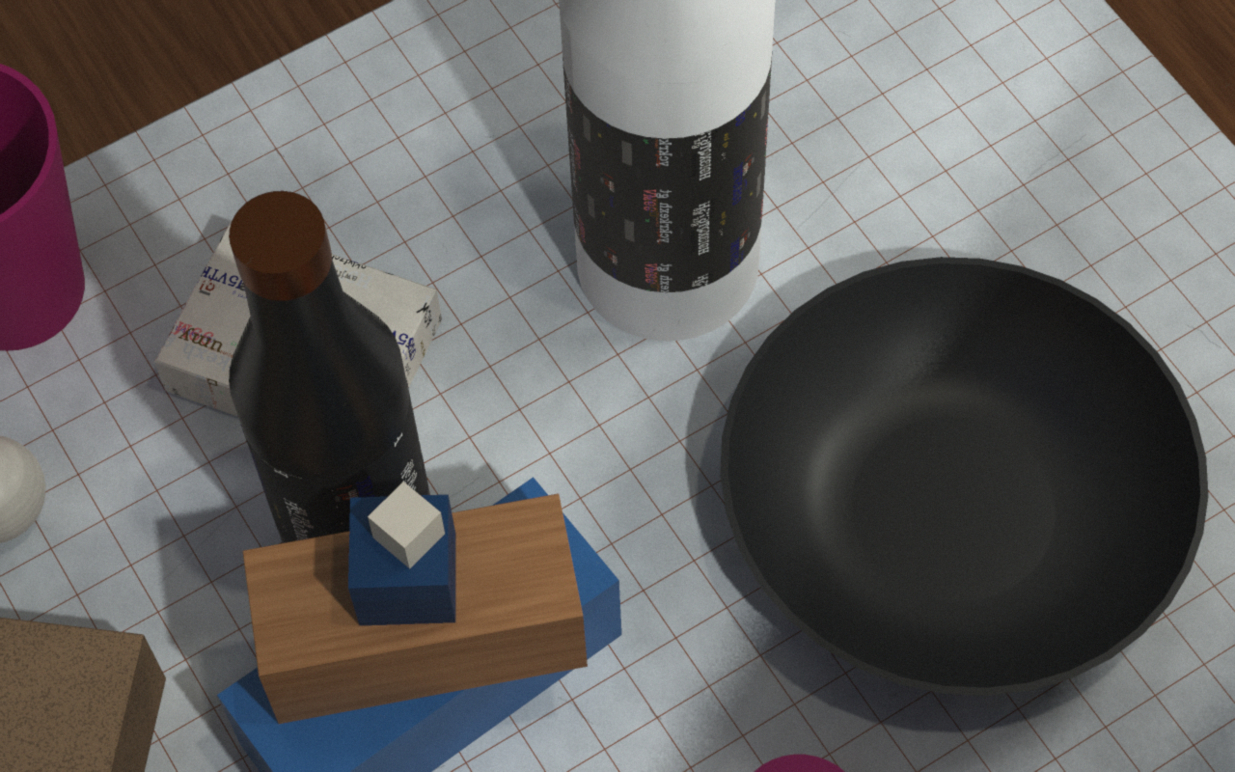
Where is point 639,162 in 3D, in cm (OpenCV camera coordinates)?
(0.8, -8.1, 88.8)

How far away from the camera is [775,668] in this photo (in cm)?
93.7

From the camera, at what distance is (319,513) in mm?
877

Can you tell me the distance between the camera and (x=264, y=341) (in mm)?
800

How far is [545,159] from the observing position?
41.20 inches

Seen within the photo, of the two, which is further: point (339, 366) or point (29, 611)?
point (29, 611)

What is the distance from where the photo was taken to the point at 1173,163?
1.039 m

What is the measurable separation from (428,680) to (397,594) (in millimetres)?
60

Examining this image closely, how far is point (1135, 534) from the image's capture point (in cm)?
94.2

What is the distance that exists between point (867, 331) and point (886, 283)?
0.021 metres

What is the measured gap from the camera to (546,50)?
1073mm

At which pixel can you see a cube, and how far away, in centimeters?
[406,525], 80.1 centimeters

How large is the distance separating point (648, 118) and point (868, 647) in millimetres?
216

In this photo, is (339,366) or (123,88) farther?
(123,88)

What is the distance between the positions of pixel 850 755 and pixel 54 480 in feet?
1.095

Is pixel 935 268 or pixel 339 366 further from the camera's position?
pixel 935 268

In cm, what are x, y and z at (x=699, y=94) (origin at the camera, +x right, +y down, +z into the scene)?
(2.8, -10.1, 85.0)

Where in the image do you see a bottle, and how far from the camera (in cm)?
(315, 375), 80.8 cm

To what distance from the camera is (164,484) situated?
3.211 ft
